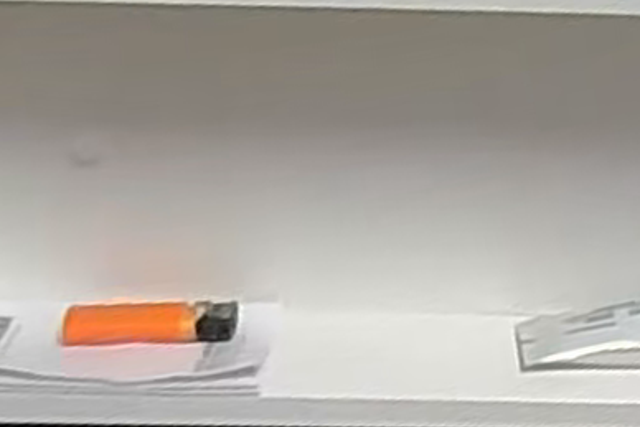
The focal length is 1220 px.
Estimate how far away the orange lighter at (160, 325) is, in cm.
59.0
